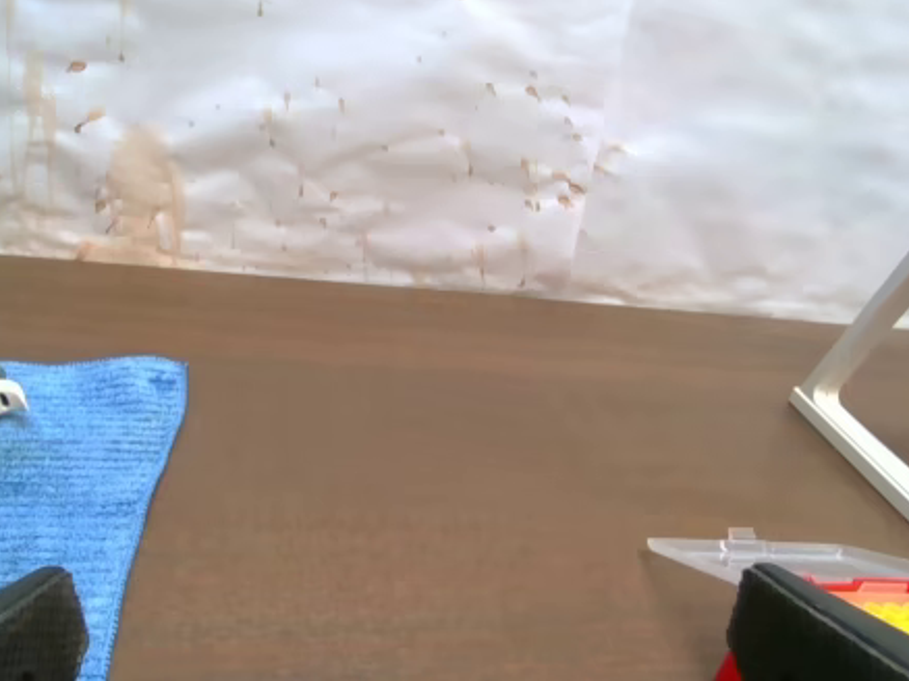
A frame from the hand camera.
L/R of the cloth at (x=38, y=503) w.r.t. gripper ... left
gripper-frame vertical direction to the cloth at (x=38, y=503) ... down
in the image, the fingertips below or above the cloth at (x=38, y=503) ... below
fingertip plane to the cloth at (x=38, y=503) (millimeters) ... 184
